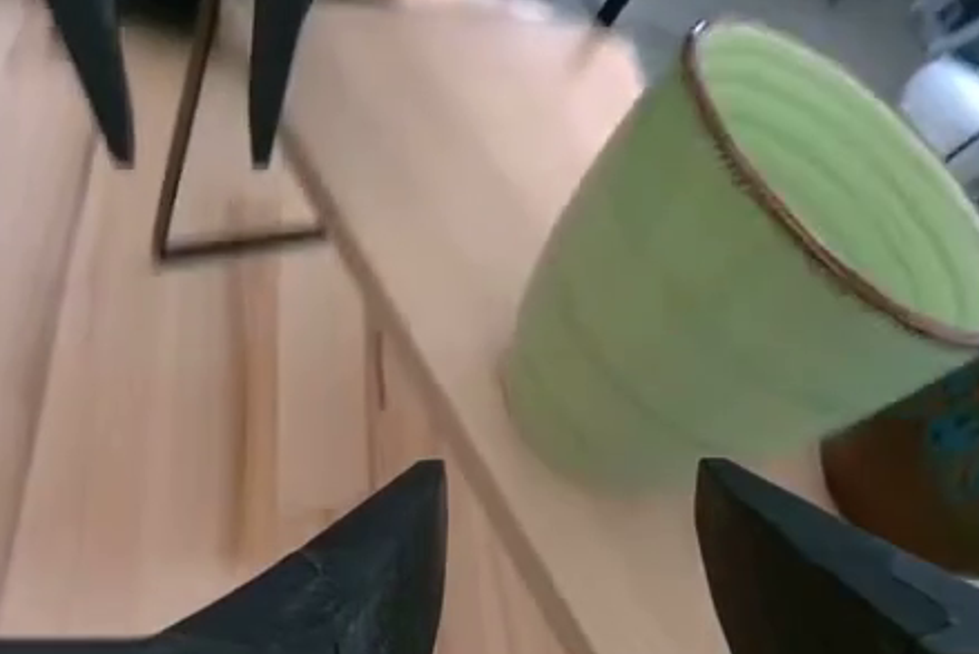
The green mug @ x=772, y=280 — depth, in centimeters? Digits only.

13.1

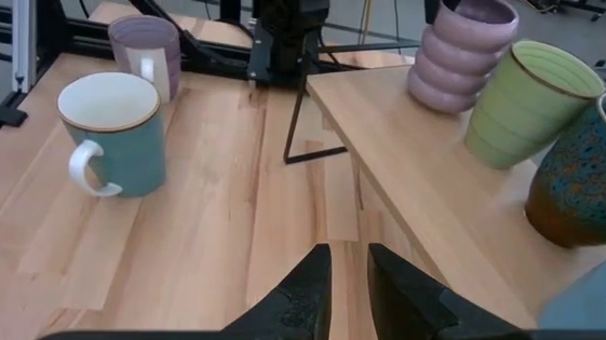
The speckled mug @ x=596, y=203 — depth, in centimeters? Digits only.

25.6

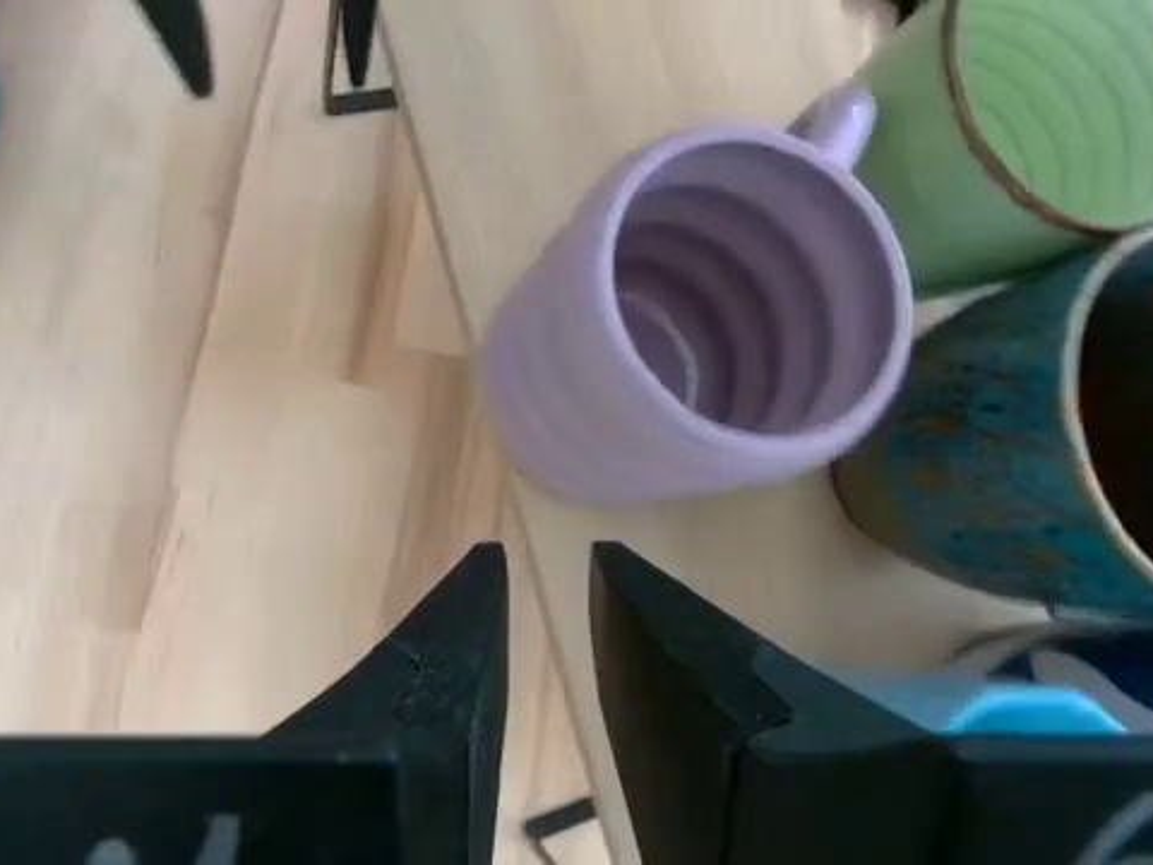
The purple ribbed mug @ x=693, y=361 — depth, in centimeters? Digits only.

25.2

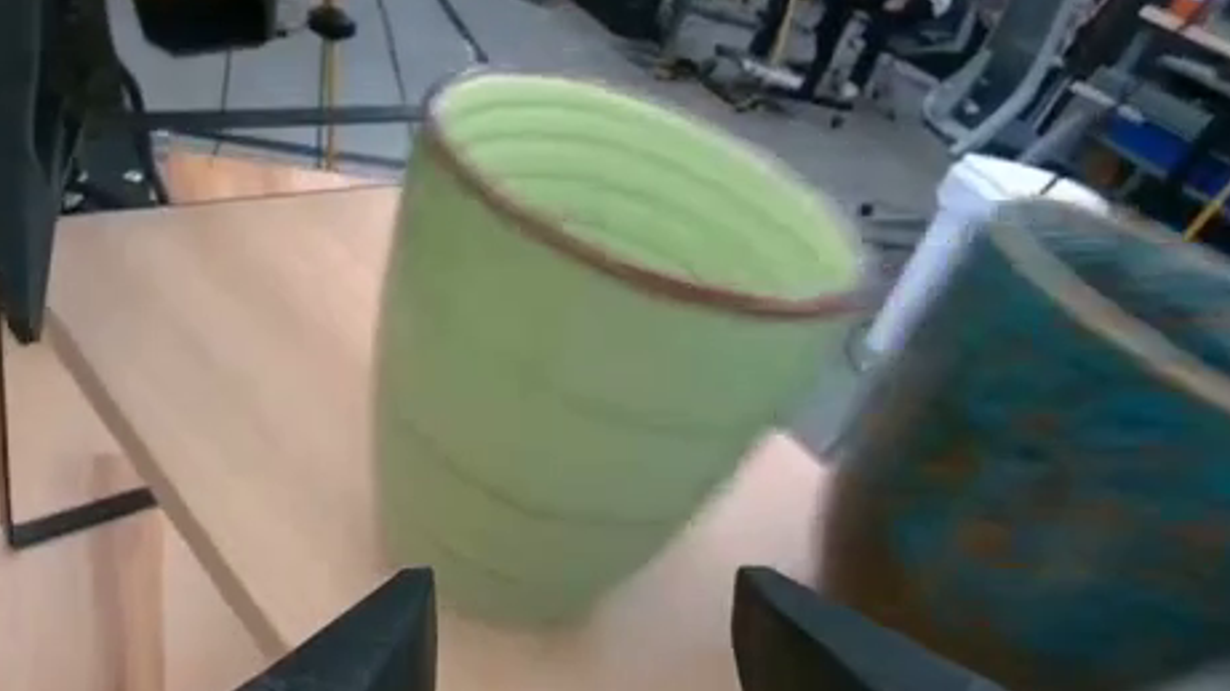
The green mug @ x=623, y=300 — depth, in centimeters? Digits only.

13.5

